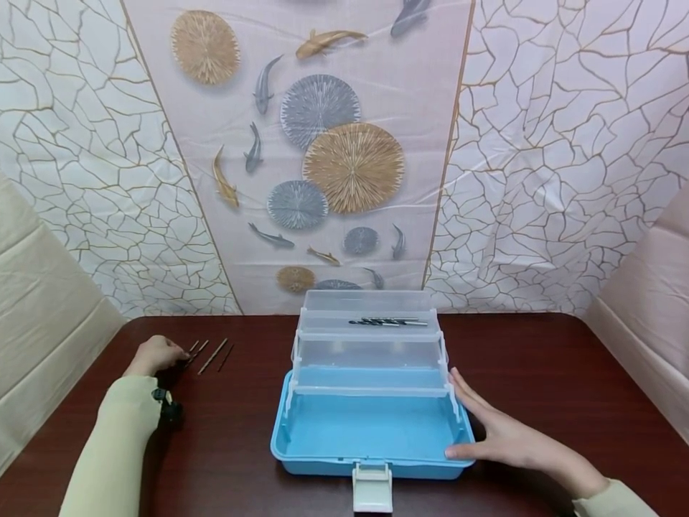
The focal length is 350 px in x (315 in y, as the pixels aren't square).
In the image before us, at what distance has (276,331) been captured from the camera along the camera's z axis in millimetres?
773

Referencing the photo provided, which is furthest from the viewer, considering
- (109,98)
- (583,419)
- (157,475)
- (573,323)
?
(573,323)

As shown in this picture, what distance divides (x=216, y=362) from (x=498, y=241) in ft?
1.916

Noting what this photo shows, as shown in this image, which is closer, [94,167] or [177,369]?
[94,167]

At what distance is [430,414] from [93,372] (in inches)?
24.74

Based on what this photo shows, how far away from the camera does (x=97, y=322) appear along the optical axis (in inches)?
27.14

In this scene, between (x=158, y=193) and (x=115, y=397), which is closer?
(x=115, y=397)

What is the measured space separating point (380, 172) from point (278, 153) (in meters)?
0.154

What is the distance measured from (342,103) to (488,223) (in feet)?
1.016

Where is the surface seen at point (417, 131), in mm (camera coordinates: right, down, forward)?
(103, -197, 487)

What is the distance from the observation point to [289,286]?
2.292 feet

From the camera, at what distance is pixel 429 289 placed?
2.314ft

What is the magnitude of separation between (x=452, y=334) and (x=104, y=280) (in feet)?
2.372

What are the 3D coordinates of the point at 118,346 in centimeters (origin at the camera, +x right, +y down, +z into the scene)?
(-46.6, 20.1, 71.0)

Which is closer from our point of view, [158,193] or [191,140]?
[191,140]

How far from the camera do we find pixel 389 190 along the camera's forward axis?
54.3 cm

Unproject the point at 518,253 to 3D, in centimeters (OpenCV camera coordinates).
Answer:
(31.1, -1.0, 62.1)

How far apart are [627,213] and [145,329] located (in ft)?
3.042

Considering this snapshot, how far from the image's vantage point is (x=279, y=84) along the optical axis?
1.444ft

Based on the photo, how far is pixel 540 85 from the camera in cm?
44.0

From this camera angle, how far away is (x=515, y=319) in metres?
0.747

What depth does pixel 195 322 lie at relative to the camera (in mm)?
783

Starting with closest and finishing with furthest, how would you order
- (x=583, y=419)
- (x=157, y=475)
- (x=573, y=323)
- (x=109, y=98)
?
(x=109, y=98), (x=157, y=475), (x=583, y=419), (x=573, y=323)
